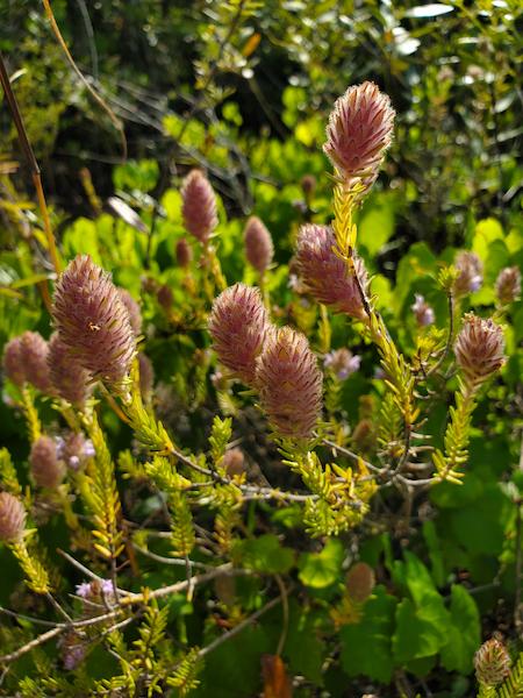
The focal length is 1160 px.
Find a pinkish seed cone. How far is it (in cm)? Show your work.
Pixel: (94, 320)
Opposite edges: (72, 261), (116, 383)
Size in the image = sqrt((116 - 72)^2 + (383 - 261)^2) = 130 px
Actual size ≈ 3.4 cm
Distance = focal length * actual size / size in the image = 1160 * 3.4 / 130 = 30.3 cm
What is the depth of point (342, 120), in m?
0.29
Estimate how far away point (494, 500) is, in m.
0.45
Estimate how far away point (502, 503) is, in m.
0.44
